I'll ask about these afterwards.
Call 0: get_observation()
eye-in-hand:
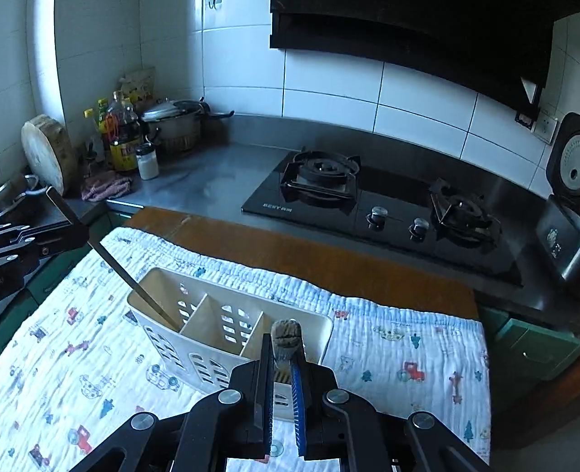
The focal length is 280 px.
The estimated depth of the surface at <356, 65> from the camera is 0.782 metres.
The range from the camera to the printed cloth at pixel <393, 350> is 0.362 metres.
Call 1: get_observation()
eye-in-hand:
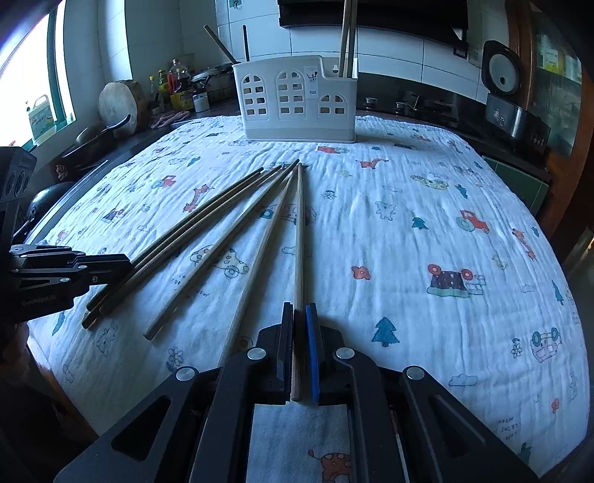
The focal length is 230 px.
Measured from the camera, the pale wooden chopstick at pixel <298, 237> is 0.169 metres away.
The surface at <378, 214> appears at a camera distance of 0.190 metres.
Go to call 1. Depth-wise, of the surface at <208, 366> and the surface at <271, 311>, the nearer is the surface at <208, 366>.
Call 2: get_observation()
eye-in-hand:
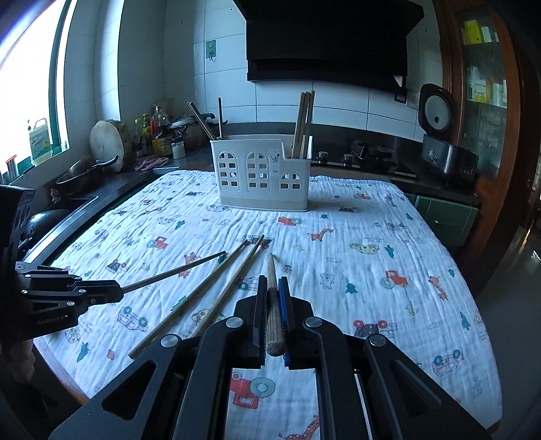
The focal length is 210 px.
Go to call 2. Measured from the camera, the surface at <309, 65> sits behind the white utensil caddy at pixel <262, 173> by 0.456 metres.
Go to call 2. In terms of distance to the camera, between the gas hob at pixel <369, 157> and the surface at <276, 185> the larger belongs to the gas hob at pixel <369, 157>.
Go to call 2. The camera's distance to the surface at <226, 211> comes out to 0.422 metres.
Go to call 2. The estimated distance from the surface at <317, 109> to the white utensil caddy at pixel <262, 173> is 0.915 metres.
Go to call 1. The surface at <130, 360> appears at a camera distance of 0.107 metres.
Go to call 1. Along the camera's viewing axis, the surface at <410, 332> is 0.115 metres out.
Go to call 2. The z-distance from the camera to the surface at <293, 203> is 0.404 metres.
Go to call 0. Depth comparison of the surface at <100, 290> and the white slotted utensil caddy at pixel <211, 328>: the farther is the surface at <100, 290>.
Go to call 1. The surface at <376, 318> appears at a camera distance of 0.125 metres.
